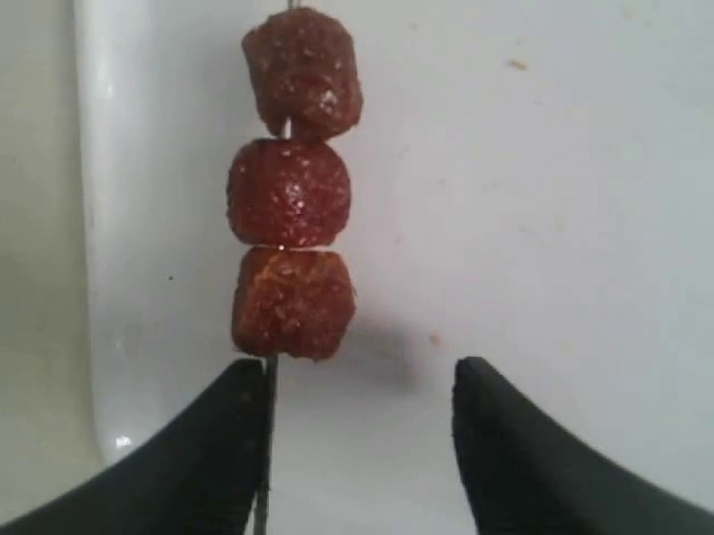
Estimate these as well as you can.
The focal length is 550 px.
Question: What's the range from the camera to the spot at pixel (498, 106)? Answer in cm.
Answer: approx. 12.1 cm

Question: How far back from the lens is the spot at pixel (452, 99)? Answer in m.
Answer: approx. 0.125 m

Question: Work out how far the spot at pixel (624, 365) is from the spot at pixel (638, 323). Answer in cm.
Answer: approx. 1.0 cm

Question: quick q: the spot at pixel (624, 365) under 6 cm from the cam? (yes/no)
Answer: no

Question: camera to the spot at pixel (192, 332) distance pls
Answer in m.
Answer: approx. 0.165 m

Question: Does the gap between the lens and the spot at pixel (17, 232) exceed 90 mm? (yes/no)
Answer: yes

